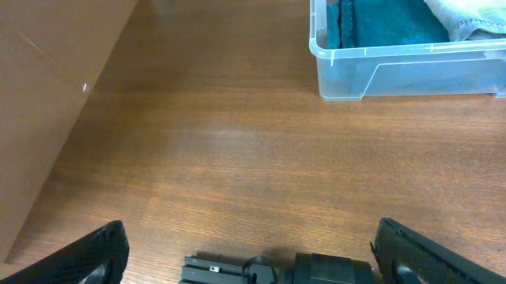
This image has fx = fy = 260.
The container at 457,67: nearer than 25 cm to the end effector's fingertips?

no

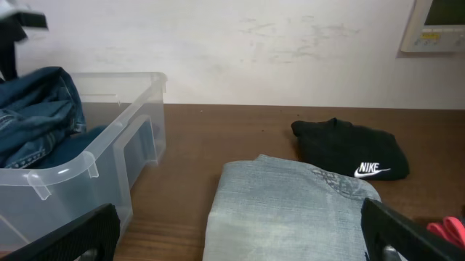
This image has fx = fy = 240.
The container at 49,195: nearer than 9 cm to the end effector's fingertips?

no

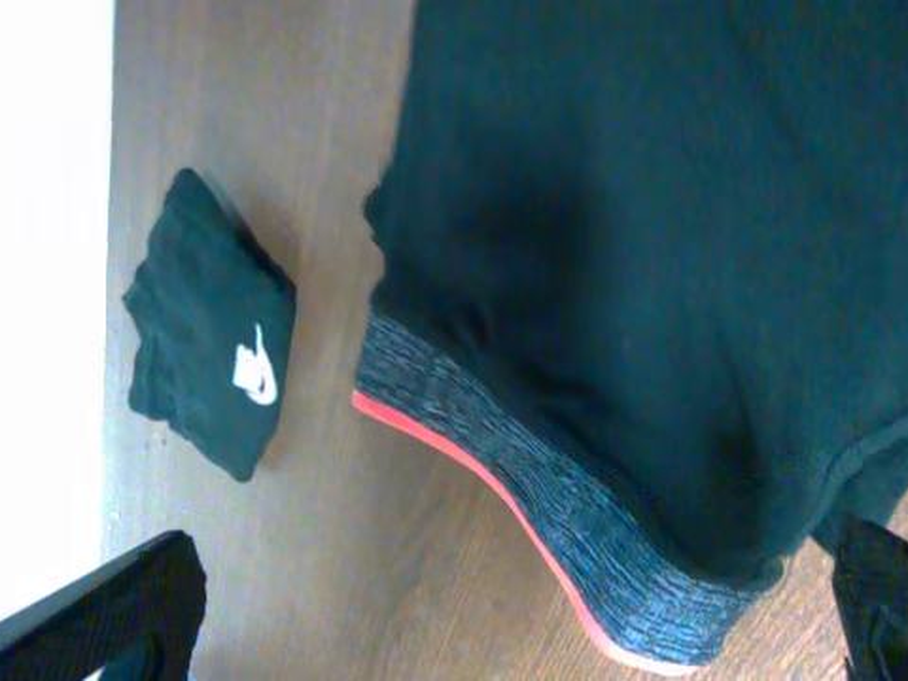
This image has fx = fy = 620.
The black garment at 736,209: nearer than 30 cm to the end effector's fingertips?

yes

